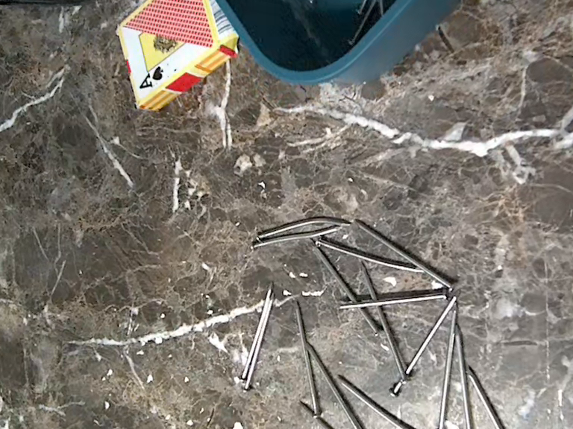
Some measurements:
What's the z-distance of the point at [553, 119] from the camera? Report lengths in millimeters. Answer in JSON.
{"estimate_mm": 252}

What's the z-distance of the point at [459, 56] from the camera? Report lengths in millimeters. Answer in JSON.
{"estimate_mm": 280}

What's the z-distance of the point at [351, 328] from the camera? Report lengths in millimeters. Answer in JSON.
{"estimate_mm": 322}

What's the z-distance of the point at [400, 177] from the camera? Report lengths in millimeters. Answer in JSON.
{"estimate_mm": 301}

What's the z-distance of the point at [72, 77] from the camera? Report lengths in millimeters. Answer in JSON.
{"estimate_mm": 486}

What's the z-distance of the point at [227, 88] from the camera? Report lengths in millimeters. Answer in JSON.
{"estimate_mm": 379}

